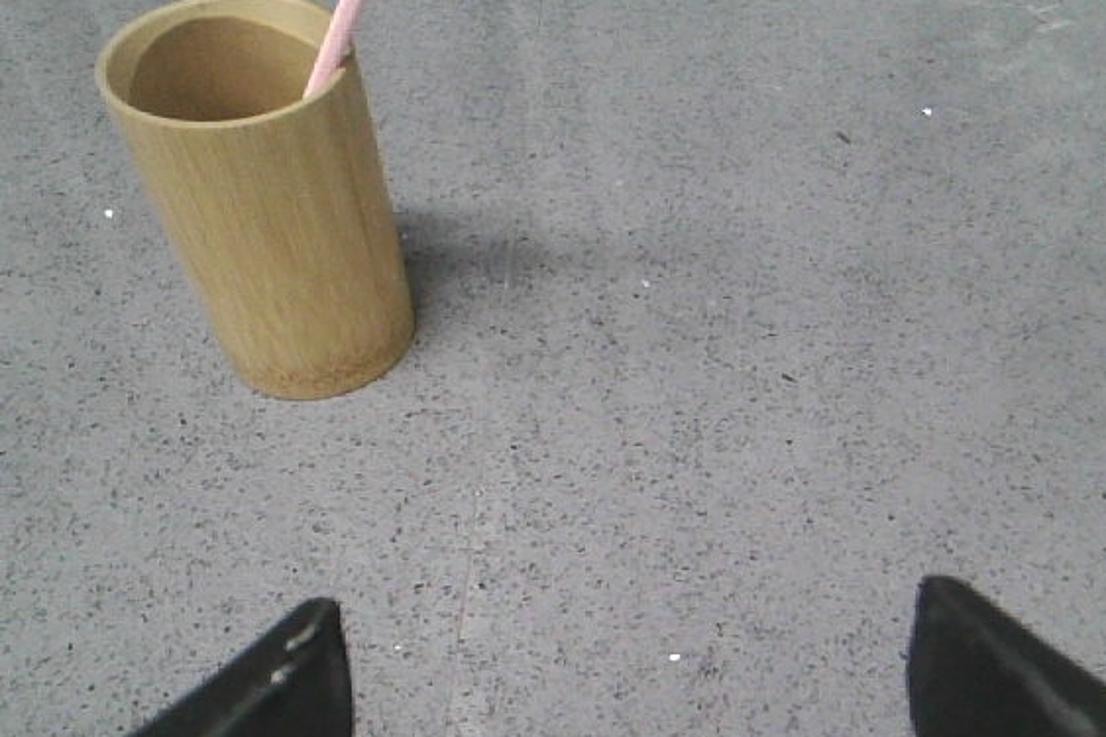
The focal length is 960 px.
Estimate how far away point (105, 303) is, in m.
0.420
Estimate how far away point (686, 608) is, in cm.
32.5
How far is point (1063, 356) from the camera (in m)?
0.402
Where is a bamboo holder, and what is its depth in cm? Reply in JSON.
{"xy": [264, 181], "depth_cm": 30.4}
